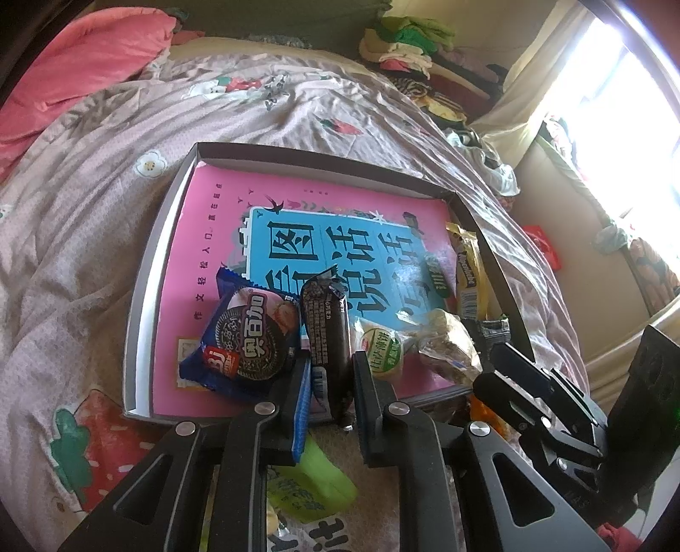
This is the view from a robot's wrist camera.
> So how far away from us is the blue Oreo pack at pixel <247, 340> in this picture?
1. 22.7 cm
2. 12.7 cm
2.
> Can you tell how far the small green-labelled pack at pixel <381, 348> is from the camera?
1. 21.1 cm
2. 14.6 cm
2.
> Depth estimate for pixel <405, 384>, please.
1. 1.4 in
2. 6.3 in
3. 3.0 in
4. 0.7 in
2.
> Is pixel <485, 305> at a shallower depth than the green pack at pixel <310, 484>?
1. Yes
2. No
2.
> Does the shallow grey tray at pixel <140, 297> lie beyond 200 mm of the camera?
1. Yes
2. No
2.
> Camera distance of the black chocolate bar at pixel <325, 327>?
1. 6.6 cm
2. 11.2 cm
2.
